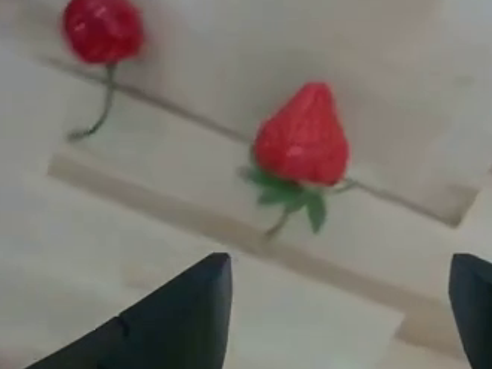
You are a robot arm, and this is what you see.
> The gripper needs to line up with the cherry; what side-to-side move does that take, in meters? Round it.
left 0.07 metres
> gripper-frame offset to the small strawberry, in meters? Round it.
left 0.01 metres, up 0.02 metres and forward 0.05 metres
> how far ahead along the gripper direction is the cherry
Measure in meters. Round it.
around 0.06 metres
